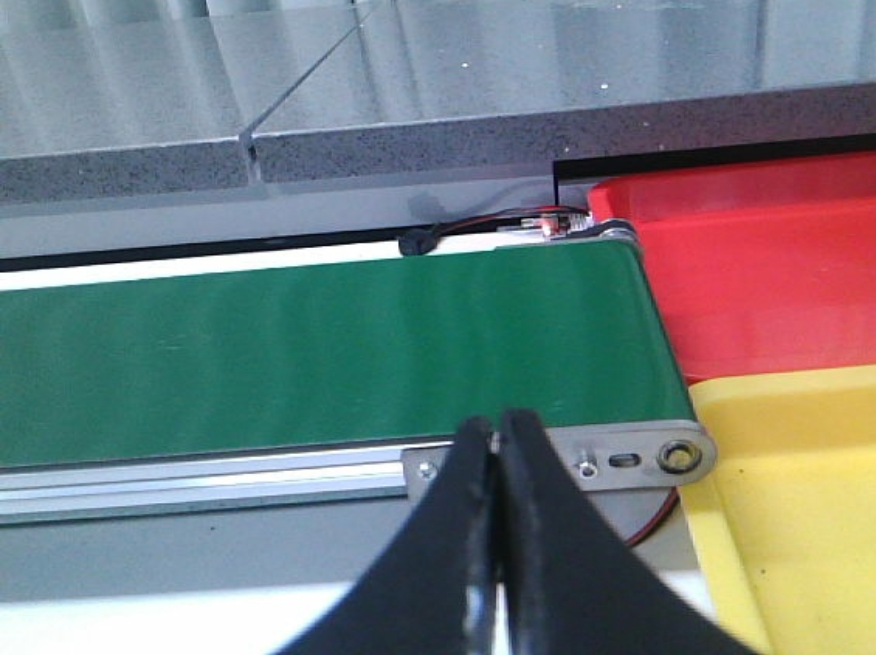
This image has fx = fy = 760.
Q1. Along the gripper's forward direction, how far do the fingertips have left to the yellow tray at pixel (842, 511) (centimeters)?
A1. ~16.8 centimeters

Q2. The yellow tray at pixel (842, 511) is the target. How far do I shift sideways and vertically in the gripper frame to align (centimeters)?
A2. 14.2 centimeters right, 13.8 centimeters down

